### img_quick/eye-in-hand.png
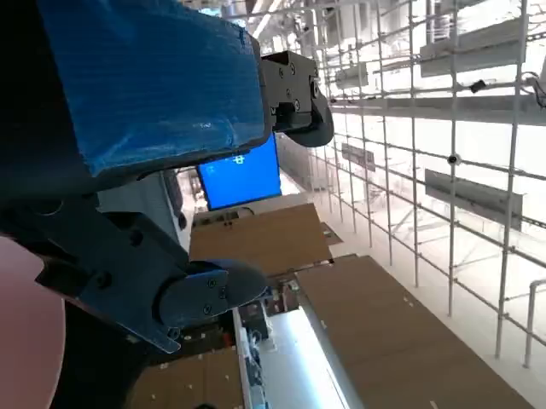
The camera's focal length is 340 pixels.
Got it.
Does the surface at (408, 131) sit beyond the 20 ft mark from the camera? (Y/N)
N

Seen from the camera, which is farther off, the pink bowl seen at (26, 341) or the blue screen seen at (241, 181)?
The blue screen

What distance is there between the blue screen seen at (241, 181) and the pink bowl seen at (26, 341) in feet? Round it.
Approximately 4 ft

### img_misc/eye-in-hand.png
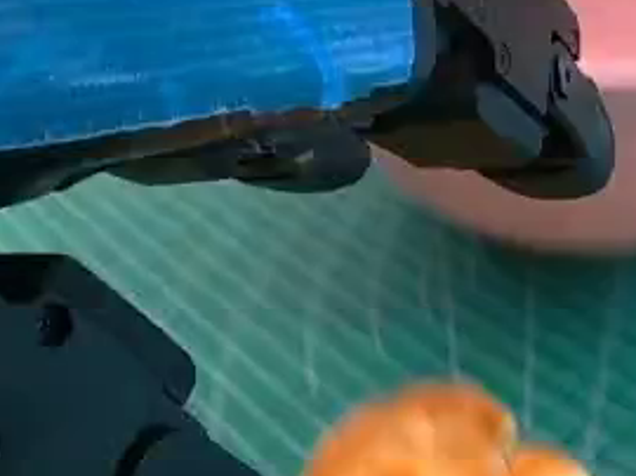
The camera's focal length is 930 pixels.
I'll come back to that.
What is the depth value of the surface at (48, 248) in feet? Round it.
Approximately 1 ft

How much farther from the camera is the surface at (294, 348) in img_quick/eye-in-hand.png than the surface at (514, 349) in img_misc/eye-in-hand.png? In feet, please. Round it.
9 ft

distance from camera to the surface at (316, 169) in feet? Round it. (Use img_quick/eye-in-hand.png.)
Approximately 17 ft

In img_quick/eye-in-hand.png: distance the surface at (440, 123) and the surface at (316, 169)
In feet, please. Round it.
Approximately 8 ft

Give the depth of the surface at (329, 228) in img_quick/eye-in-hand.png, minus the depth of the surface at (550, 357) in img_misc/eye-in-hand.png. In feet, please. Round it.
15 ft

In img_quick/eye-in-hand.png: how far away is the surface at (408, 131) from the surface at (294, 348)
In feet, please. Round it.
Approximately 8 ft

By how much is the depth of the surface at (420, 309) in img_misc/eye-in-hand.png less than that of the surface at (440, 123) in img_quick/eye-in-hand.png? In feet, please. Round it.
8 ft

